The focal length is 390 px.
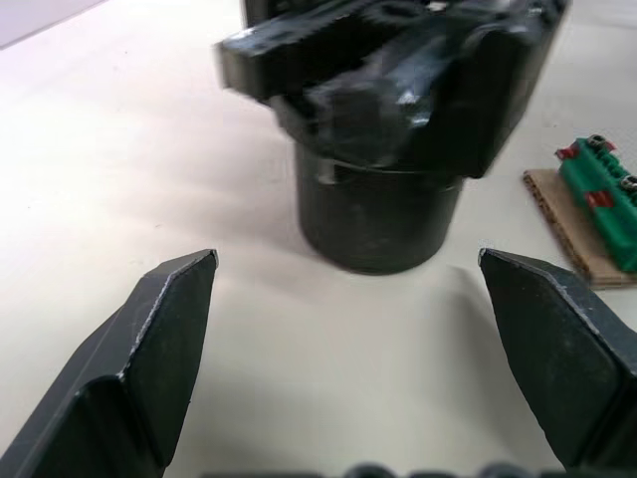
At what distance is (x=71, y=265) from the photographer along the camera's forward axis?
11.7 cm

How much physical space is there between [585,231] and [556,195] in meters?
0.017

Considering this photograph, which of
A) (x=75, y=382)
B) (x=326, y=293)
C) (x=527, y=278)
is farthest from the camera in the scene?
(x=326, y=293)

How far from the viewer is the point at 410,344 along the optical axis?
9.7cm

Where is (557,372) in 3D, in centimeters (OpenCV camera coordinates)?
(4.2, 2.3, 6.8)

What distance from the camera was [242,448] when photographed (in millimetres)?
79

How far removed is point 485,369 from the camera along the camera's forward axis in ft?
0.297

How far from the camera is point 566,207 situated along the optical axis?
0.408 ft

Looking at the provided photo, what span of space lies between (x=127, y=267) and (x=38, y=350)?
30 mm

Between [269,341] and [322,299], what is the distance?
1.8cm

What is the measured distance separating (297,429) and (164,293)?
0.040m

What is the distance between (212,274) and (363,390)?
0.150 feet

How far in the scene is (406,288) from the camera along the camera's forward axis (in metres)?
0.108

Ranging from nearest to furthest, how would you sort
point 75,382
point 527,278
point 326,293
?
point 75,382 < point 527,278 < point 326,293

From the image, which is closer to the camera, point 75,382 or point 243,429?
point 75,382

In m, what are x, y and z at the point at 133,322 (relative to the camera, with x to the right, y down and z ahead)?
(-0.030, 0.014, 0.064)

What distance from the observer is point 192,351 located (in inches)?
3.20

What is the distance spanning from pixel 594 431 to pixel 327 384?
5.0 cm

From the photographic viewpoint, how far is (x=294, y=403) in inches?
3.40

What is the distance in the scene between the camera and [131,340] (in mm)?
61

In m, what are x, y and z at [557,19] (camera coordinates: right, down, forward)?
(0.042, -0.038, 0.068)

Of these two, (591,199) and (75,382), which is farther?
(591,199)

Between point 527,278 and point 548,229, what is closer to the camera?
point 527,278
